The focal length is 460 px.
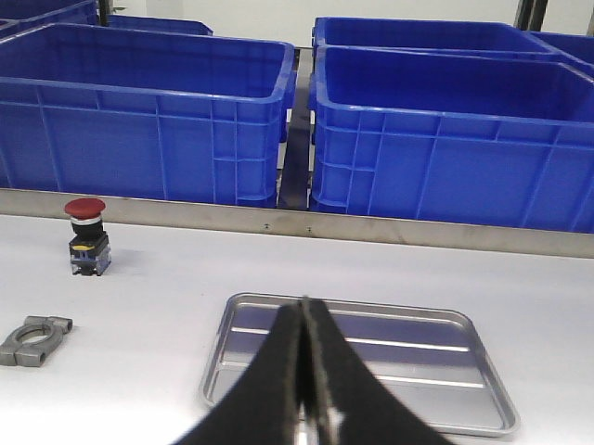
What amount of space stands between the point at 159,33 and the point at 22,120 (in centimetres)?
32.0

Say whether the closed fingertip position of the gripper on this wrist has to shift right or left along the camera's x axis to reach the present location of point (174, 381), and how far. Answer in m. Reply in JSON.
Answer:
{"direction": "left", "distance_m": 0.097}

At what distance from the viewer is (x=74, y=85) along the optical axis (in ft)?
1.748

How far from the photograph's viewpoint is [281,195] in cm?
63.1

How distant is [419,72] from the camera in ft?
2.646

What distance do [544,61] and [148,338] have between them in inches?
30.41

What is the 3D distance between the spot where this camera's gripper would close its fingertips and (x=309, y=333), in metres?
0.023

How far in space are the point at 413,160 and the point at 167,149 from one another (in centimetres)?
30.4

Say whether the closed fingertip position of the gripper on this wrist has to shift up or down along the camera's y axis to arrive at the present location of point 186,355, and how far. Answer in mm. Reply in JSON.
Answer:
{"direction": "down", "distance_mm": 90}

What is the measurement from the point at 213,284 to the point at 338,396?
1.411ft

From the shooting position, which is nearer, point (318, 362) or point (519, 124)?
point (318, 362)

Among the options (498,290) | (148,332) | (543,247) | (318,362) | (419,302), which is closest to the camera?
(318,362)

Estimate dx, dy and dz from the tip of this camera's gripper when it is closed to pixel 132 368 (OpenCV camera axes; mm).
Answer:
(-133, 94, 254)

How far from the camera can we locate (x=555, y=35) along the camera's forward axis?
1.018 meters

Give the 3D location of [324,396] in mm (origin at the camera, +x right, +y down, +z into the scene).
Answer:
(5, 30, 74)

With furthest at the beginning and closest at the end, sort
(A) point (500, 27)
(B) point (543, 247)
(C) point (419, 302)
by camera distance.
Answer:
1. (A) point (500, 27)
2. (B) point (543, 247)
3. (C) point (419, 302)

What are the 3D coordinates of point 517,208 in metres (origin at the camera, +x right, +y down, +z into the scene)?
(0.286, -0.005, 0.590)

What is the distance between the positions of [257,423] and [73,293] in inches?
17.70

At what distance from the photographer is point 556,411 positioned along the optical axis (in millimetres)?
359

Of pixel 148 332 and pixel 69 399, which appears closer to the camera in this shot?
pixel 69 399

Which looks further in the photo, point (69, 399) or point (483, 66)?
point (483, 66)

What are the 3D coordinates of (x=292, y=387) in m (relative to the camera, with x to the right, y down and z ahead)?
(0.000, 0.029, 0.077)

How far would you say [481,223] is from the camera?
0.605 metres

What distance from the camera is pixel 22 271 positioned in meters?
0.489

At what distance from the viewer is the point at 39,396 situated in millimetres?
338

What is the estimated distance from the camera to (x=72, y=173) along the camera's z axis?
0.595 metres

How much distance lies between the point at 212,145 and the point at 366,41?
0.678 metres
